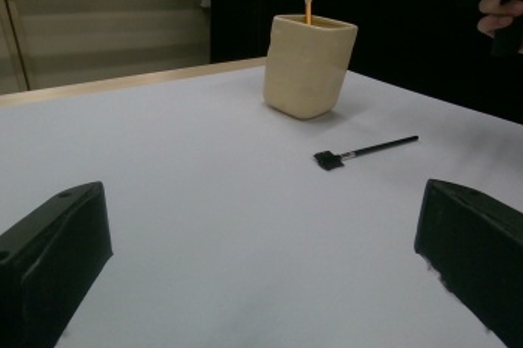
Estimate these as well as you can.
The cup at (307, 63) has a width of 9.7 centimetres.
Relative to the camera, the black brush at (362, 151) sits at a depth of 34.8 centimetres.
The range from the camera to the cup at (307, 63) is 36.7 centimetres.
